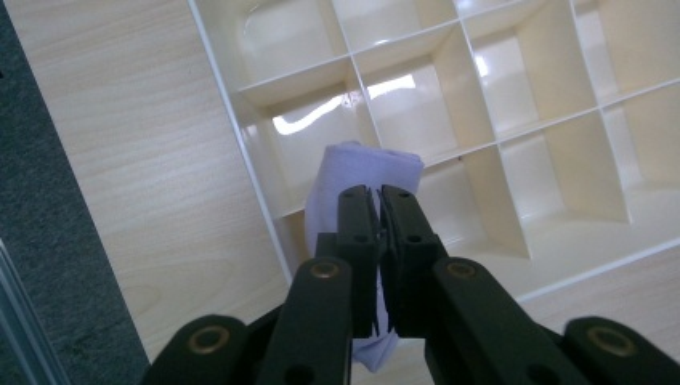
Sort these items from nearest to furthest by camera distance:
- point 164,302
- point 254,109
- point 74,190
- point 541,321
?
1. point 254,109
2. point 164,302
3. point 541,321
4. point 74,190

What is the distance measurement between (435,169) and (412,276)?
154mm

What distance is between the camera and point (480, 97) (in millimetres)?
176

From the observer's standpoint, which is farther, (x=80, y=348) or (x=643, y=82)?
(x=80, y=348)

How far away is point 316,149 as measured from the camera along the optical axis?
0.22 metres

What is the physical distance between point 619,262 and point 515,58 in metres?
0.14

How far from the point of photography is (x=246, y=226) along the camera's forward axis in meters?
0.22

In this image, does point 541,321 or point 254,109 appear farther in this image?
point 541,321

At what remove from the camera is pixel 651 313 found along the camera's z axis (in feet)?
0.80

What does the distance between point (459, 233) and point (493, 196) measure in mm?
38

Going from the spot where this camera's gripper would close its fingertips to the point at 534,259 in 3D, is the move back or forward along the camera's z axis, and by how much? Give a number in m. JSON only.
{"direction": "forward", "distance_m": 0.066}

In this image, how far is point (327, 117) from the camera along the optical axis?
0.705 ft

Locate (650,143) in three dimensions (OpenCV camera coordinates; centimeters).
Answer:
(19.7, -3.1, 22.0)

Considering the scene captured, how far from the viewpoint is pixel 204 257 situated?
0.22 m

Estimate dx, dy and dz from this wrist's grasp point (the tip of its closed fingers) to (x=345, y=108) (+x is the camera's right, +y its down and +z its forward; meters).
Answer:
(-0.006, -0.060, 0.102)

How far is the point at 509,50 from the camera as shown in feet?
0.72

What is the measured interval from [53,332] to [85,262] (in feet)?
0.60

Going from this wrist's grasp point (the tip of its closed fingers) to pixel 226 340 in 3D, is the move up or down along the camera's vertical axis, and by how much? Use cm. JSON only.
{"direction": "down", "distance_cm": 1.6}

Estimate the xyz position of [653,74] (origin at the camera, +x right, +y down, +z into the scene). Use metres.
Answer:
(0.186, -0.070, 0.205)

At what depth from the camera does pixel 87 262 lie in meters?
0.79

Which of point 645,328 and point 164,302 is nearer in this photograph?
point 164,302

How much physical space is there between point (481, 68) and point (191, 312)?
24.0cm

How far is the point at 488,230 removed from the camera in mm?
220

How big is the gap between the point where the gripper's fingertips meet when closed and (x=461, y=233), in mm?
133

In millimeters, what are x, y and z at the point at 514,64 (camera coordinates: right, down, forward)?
(111, -82, 221)

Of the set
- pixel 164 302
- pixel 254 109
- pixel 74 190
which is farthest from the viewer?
pixel 74 190

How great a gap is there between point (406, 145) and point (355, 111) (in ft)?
0.13
